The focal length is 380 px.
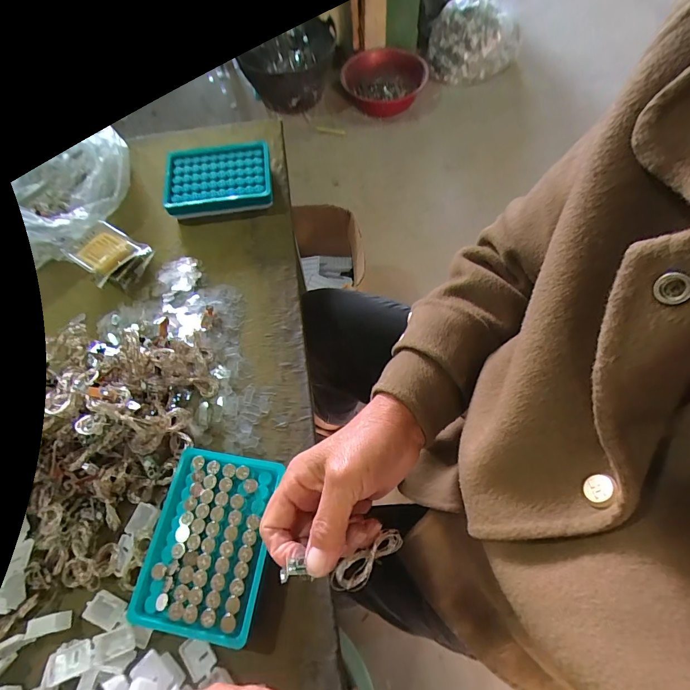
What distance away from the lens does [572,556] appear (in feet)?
0.615

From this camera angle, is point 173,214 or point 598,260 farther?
point 173,214

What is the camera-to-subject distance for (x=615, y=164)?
177 millimetres

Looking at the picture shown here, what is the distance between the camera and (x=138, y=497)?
0.336 meters

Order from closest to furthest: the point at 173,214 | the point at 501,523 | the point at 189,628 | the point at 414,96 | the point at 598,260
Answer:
the point at 598,260, the point at 501,523, the point at 189,628, the point at 173,214, the point at 414,96

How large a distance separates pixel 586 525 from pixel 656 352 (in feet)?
0.307

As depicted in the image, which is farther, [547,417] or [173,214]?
[173,214]

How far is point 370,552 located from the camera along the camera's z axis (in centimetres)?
26.8

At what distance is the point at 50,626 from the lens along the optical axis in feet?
0.946

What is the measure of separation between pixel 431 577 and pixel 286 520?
0.264m

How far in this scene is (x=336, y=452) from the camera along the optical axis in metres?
0.252

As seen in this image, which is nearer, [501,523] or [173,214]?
[501,523]

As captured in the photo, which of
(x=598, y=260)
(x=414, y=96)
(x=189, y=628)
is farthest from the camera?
(x=414, y=96)

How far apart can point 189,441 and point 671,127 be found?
38.4cm

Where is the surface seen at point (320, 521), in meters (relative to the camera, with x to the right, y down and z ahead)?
(-0.015, 0.109, 0.234)

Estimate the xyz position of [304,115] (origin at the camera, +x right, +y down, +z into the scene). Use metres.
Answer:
(-0.164, -0.935, 1.544)

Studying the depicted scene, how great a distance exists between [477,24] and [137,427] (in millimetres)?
1641

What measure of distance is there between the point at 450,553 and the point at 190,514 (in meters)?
0.279

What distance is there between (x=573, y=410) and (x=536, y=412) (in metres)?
0.017

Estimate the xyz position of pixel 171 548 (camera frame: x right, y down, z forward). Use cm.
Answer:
(-13.8, 16.1, 30.1)

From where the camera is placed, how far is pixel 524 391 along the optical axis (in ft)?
0.669

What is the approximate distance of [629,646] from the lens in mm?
153

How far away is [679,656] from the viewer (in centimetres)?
14.2
